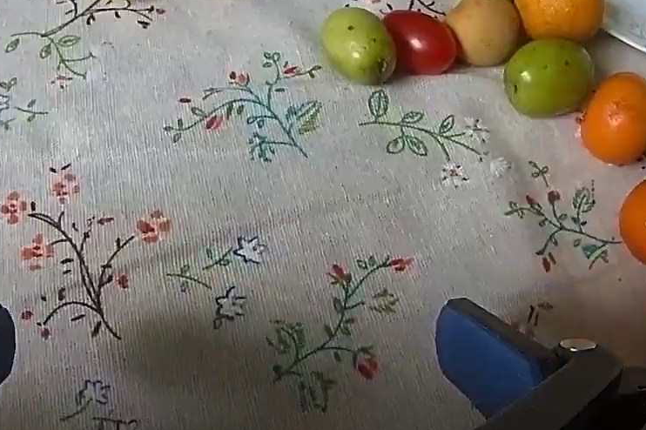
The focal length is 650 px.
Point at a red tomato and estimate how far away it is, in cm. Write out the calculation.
Position in the image: (426, 46)
Edges: (420, 12), (420, 74)
Apparent size = 74 - 12 = 62 px
Actual size ≈ 2.2 cm
Distance = focal length · actual size / apparent size = 650 · 2.2 / 62 = 23.1 cm
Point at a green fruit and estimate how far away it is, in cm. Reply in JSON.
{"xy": [547, 73], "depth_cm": 20.5}
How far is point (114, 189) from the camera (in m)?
0.20
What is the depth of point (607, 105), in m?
0.19
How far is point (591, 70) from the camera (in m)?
0.21
